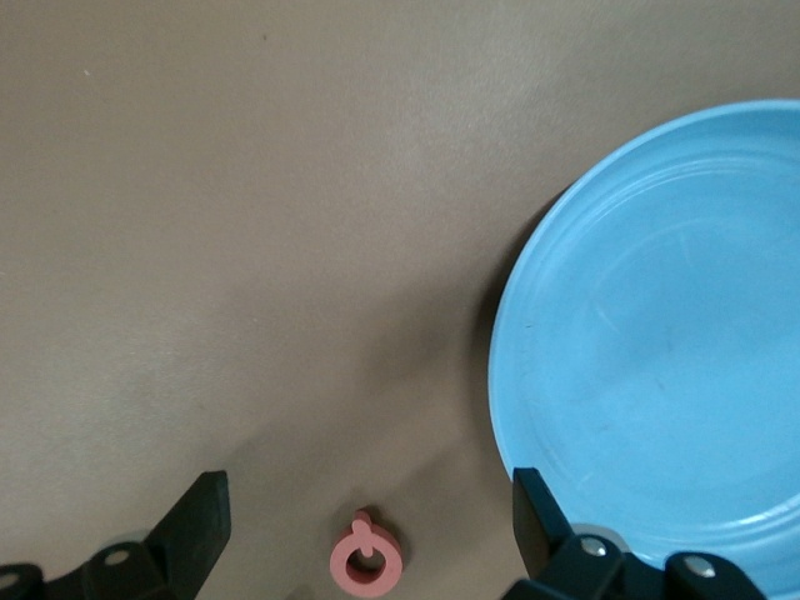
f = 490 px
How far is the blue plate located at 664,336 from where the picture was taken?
The blue plate located at 664,336 sits about 204 mm away.

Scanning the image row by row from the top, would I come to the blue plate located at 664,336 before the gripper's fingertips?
Yes.

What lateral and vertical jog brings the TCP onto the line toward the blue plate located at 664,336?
122 mm to the right and 40 mm up, roughly.

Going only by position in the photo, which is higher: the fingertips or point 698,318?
Point 698,318 is higher in the photo.

